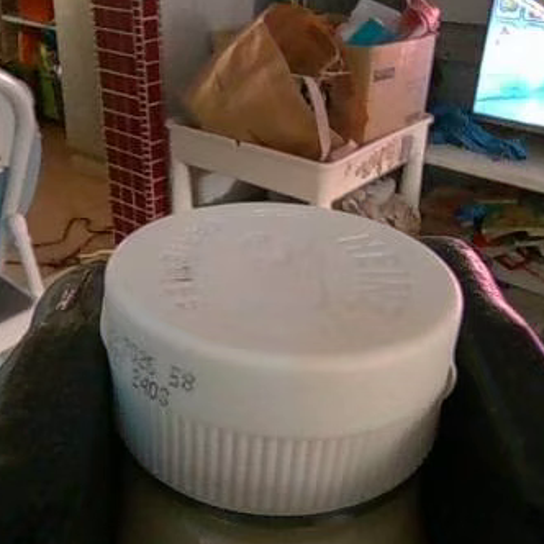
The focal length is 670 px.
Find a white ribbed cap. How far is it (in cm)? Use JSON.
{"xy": [279, 336], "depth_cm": 6.0}
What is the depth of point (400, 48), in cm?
135.8
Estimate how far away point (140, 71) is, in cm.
148.0
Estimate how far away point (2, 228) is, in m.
0.948
